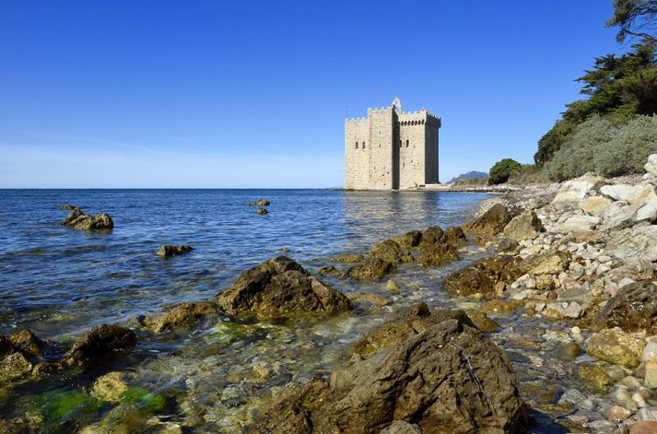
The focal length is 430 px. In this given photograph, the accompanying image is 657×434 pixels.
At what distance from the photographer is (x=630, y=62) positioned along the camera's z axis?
35.0 meters

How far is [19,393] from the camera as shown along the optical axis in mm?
4181

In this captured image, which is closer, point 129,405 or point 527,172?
point 129,405

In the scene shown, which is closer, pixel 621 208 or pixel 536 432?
pixel 536 432

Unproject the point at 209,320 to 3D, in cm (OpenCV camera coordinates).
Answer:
(-175, 152, 635)

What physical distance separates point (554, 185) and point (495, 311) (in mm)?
26013

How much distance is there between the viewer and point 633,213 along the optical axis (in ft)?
28.9

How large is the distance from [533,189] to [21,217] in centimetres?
3898

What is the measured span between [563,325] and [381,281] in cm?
377

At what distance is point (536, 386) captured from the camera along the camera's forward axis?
4.01 m

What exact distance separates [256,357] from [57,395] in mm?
1991

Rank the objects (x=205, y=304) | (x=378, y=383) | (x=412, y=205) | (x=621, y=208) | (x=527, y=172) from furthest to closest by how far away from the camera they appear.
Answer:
1. (x=527, y=172)
2. (x=412, y=205)
3. (x=621, y=208)
4. (x=205, y=304)
5. (x=378, y=383)

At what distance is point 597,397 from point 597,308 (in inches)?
91.1

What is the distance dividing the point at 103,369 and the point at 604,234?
30.7 ft

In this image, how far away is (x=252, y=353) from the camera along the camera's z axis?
5179 mm

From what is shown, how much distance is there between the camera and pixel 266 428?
346 cm

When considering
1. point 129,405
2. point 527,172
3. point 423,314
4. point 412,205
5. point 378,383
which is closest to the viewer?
point 378,383

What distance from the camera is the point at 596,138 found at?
2626 cm

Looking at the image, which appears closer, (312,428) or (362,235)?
(312,428)

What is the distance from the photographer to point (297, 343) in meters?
5.47

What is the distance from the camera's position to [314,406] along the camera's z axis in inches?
141

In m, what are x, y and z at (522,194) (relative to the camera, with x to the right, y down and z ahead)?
(14.01, -1.59, 30.93)

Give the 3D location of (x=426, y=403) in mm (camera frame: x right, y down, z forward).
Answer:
(698, 1328, 3067)
